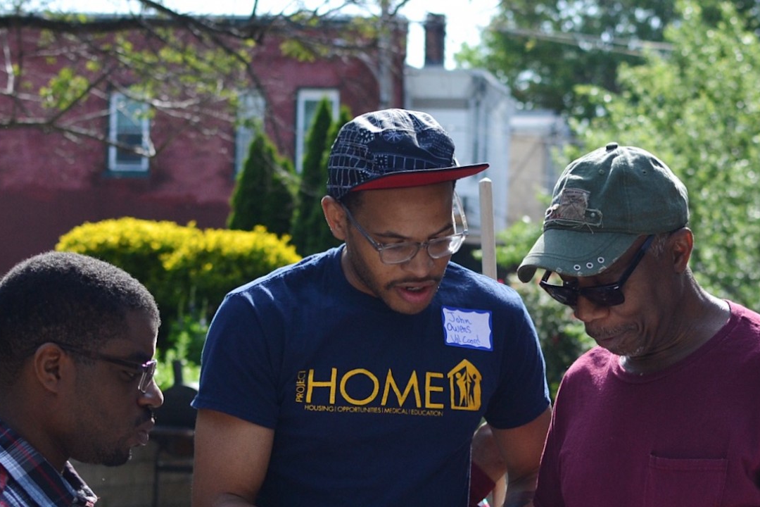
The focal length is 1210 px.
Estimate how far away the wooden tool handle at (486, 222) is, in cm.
351.8
